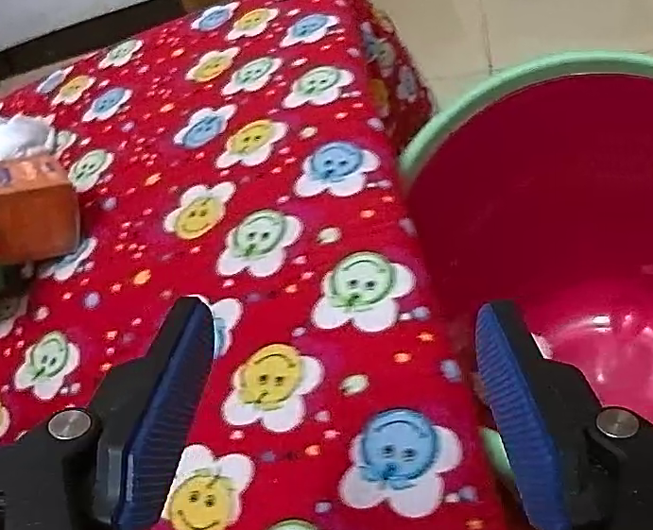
Q1. Please report the distance between the lens and the spot at x=577, y=223. Report lengths in inches. Just the number.
A1. 15.8

Q2. Please verify whether the lens is less than 1 inch from the spot at x=567, y=426. Write 1 for yes and 0 for no.
A2. 0

Q3. From this vantage point, how far off is the spot at x=108, y=133 (inches)? Just the number.
A3. 14.7

